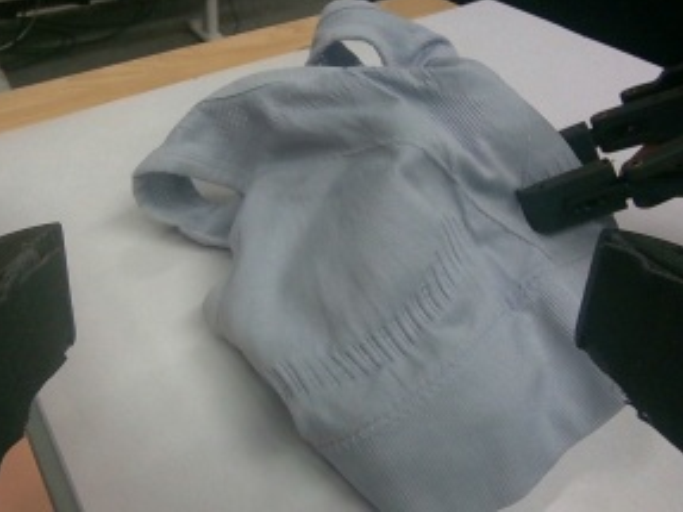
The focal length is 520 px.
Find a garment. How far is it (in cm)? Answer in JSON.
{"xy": [391, 227], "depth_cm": 21.5}
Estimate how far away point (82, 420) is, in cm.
22.0
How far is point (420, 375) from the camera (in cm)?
19.3
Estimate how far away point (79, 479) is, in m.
0.202
